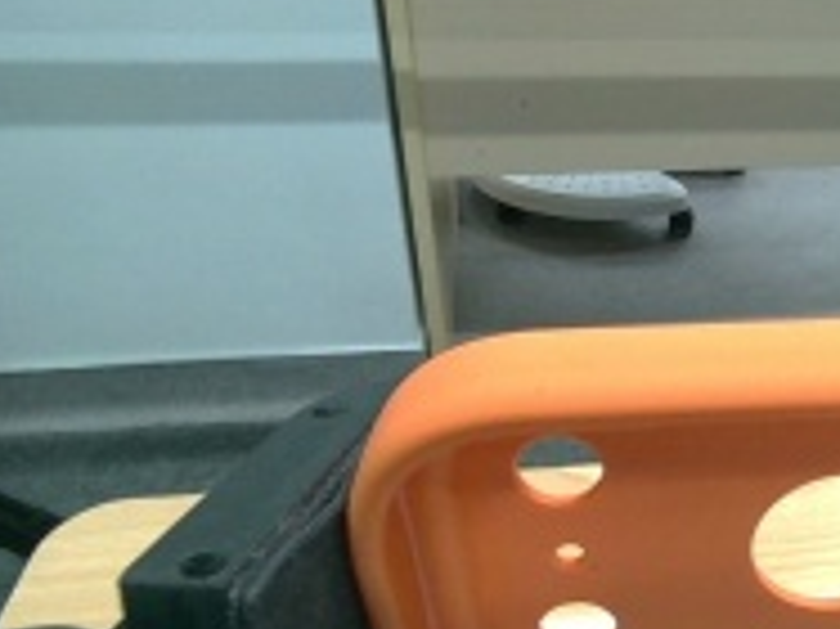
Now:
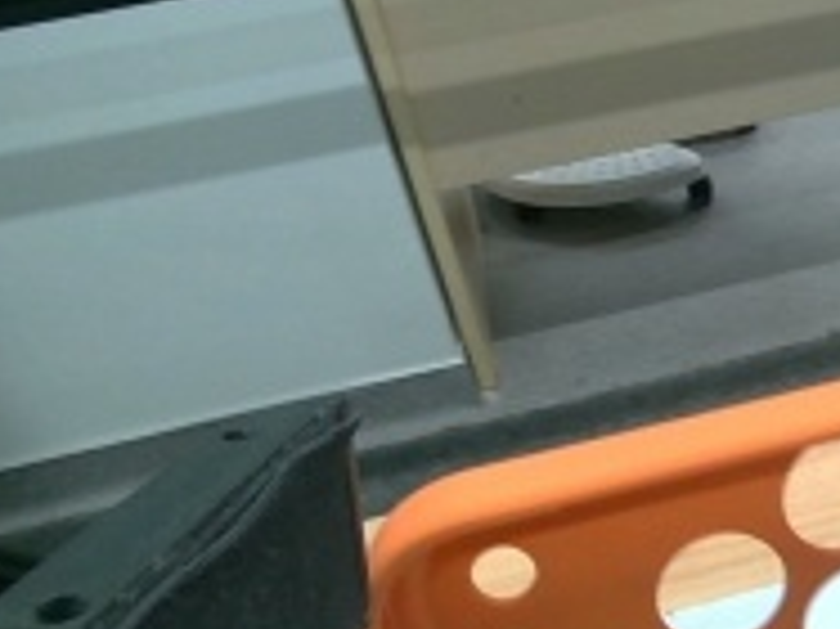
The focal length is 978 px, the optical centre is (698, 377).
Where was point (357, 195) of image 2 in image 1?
[348, 168]
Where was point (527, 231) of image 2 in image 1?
[505, 231]
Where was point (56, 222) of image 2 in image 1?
[39, 138]
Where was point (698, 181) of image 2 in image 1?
[681, 213]
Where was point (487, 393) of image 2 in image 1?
hidden
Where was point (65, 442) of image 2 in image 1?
[2, 359]
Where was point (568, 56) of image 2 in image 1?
[580, 71]
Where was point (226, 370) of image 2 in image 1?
[183, 316]
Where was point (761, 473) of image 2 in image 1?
moved
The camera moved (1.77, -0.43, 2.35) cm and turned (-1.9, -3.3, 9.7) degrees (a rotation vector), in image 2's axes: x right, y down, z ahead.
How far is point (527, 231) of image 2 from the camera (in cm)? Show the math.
Match in image 1: (505, 231)
Lens distortion: small
With the camera's turn undone = (505, 231) rotated by (1.9, 3.3, -9.7) degrees = (538, 229)
Shift in x = 538 - 527 = 11 px
Pixels from centre = 538 - 698 = -160 px
Depth = (focal length * move right - pixels from centre * move ahead) / shift = (978 * 1.77 - (-160) * 2.35) / 11 = (1731.06 - (-376)) / 11 = 2107.06 / 11 = 191.6 cm
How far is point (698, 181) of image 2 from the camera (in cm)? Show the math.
Match in image 1: (681, 213)
Lens distortion: small
With the camera's turn undone = (681, 213) rotated by (1.9, 3.3, -9.7) degrees = (707, 180)
Shift in x = 707 - 698 = 9 px, too small to triangulate
Depth by eye ~ 188.0 cm
